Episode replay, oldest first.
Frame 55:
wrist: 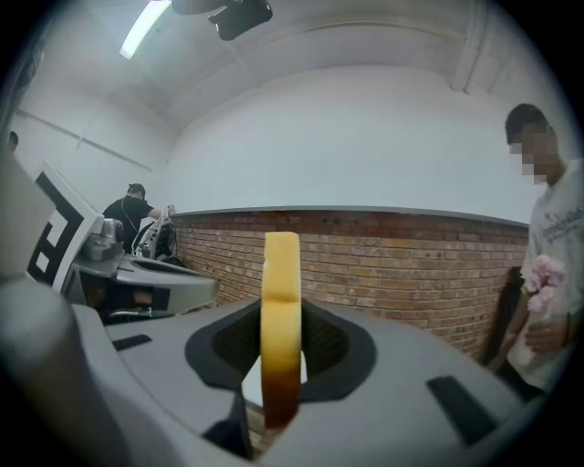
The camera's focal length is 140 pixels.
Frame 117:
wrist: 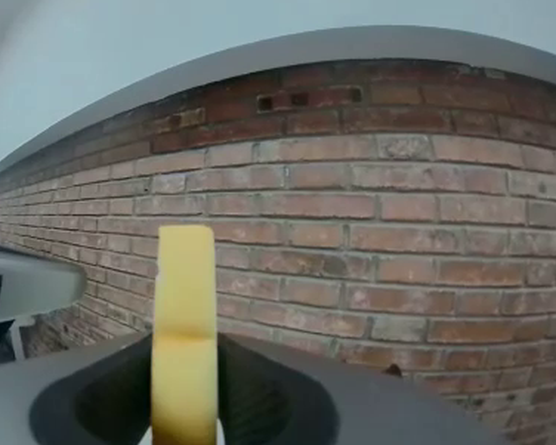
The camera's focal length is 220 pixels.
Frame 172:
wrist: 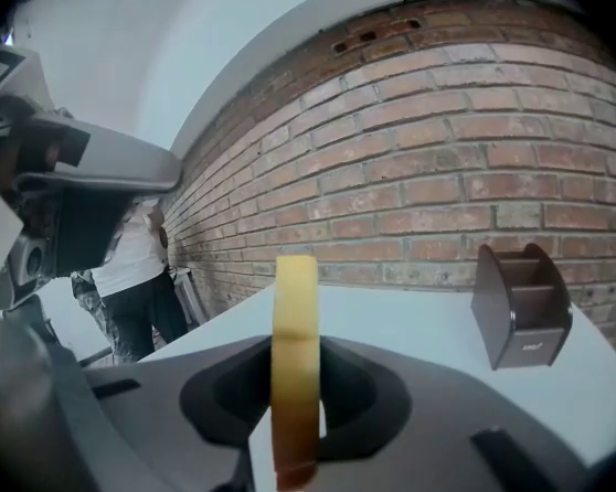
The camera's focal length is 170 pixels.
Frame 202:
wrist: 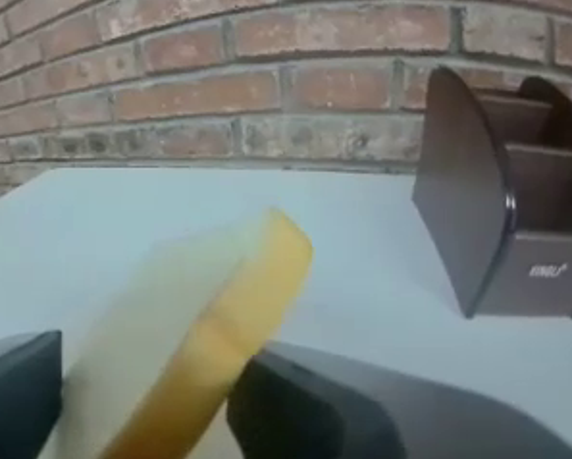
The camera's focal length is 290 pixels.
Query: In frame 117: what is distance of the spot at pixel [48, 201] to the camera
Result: ~612 mm
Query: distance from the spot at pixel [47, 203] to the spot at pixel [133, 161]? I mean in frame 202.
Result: ~143 mm
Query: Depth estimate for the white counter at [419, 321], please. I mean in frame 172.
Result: ~241 mm
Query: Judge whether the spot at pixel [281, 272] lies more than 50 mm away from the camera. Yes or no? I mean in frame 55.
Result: Yes
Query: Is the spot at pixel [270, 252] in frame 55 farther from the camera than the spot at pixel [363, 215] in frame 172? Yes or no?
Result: No
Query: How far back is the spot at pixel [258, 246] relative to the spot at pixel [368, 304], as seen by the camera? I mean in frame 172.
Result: ~255 mm
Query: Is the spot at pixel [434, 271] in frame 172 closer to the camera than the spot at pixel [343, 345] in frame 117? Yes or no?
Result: Yes
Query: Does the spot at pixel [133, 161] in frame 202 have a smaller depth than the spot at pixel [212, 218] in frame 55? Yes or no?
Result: Yes
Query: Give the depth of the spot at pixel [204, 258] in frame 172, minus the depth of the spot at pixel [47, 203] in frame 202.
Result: 616 mm
